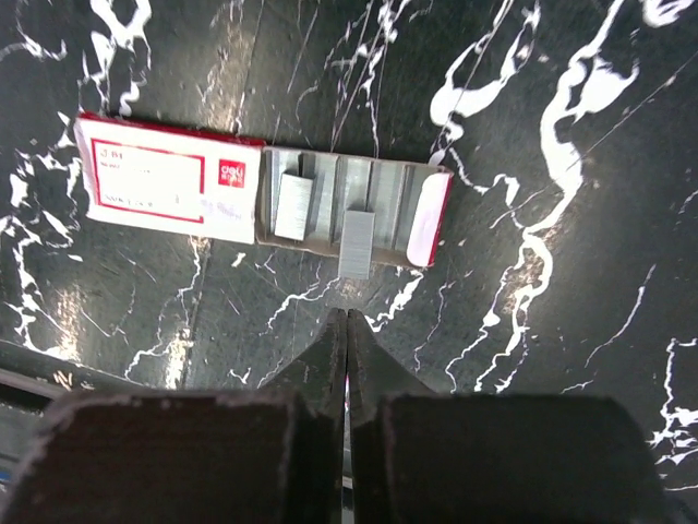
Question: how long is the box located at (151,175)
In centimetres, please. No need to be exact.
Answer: Probably 14 centimetres.

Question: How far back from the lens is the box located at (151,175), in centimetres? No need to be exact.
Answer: Maybe 16 centimetres.

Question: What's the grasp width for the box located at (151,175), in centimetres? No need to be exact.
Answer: Probably around 4 centimetres.

